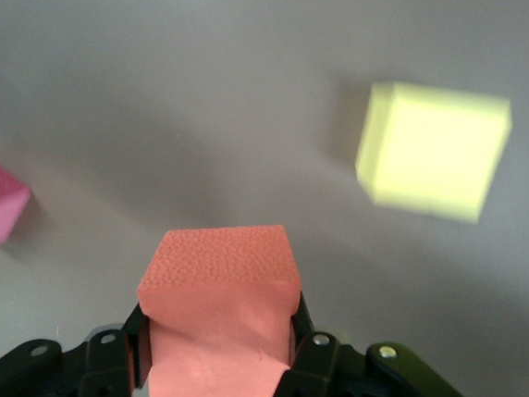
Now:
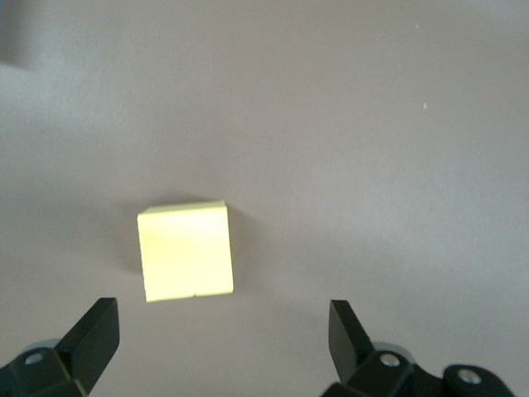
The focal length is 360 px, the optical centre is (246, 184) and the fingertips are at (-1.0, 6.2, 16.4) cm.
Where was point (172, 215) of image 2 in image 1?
[439, 105]
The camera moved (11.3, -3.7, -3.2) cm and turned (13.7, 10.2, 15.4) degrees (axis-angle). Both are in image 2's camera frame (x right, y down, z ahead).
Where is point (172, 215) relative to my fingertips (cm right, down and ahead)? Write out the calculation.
Match in image 1: (439, 105)
Lens distortion: small
Without the rotation = (439, 105) rotated by (-13.7, -10.2, -15.4) degrees = (345, 159)
Shift in x = 345 − 172 = 173 px
Pixels from centre = 345 − 246 = 99 px
Depth = (focal length × move right − pixels from centre × move ahead) ÷ shift = (360 × 11.3 − 99 × (-3.2)) ÷ 173 = (4068 − (-316.8)) ÷ 173 = 4384.8 ÷ 173 = 25.3 cm
Right of the camera = (x − centre x) × depth ÷ focal length = (172 − 246) × 25.3 ÷ 360 = -5.2 cm
Down from the camera = (y − centre y) × depth ÷ focal length = (215 − 184) × 25.3 ÷ 360 = 2.2 cm
From the fingertips = (right, down, depth) − fingertips = (-5.2, 2.2, 25.3) − (-1.0, 6.2, 16.4) = (-4.2, -4.0, 8.9) cm
Between the fingers? no
